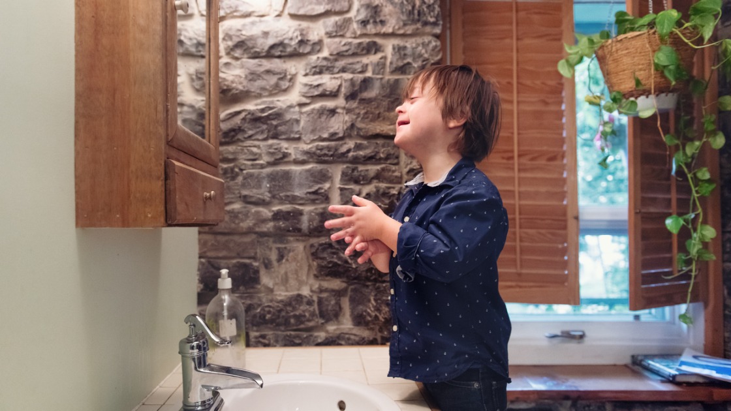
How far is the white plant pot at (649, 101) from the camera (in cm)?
146.7
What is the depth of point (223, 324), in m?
1.174
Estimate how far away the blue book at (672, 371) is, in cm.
154.0
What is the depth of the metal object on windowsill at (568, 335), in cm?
170.3
